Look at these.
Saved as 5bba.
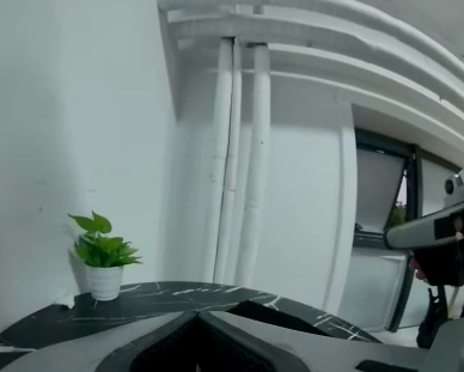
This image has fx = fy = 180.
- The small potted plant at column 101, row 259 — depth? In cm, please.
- 33.7 cm
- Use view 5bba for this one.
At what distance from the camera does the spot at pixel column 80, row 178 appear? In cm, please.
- 36.7 cm
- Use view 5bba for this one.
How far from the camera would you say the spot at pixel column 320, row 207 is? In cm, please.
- 104.1 cm
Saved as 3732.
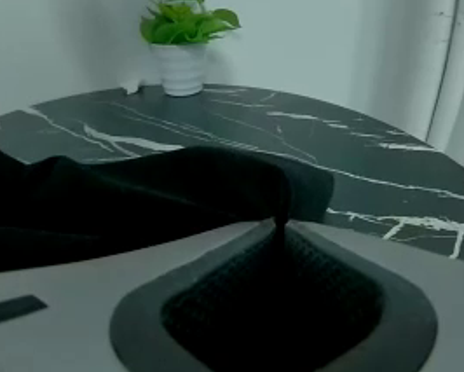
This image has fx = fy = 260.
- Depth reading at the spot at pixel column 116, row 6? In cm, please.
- 41.9 cm
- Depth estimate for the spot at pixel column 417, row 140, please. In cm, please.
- 30.1 cm
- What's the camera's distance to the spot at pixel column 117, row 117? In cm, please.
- 40.4 cm
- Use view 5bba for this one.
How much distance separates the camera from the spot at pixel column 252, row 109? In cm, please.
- 104.1 cm
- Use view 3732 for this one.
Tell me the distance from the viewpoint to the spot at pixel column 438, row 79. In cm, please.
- 38.1 cm
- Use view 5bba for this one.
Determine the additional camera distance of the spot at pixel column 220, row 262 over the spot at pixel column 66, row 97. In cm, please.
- 47.6 cm
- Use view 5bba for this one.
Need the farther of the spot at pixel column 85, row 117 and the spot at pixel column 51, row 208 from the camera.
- the spot at pixel column 85, row 117
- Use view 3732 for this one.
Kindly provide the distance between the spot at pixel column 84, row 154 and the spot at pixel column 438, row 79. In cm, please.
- 60.3 cm
